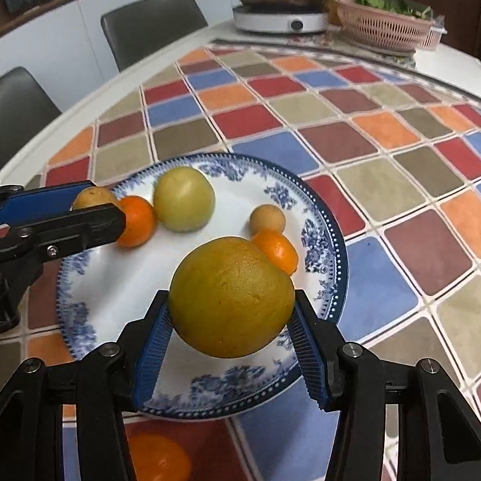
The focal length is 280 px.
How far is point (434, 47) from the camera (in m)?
0.520
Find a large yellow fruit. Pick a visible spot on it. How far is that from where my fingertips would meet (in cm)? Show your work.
Where the fingertips would meet: pixel (232, 298), depth: about 12.9 cm
Large yellow fruit: pixel (229, 300), depth: about 9.2 cm
Forward = object depth - fingertip depth = 9.2 - 12.9 = -3.7 cm
Right of the fingertips: about -0.1 cm
Down from the fingertips: about -1.0 cm
Straight-line distance = sqrt(forward^2 + right^2 + down^2) = sqrt((-3.7)^2 + (-0.1)^2 + (-1.0)^2) = 3.8 cm
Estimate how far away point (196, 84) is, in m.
0.398
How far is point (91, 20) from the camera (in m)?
0.756
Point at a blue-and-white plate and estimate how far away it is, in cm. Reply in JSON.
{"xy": [106, 286], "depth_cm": 19.2}
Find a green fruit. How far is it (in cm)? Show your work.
Location: (184, 198)
Edges: (183, 167), (183, 231)
Apparent size = 231 - 167 = 64 px
True size: about 4.7 cm
Depth = focal length * true size / apparent size = 280 * 4.7 / 64 = 20.6 cm
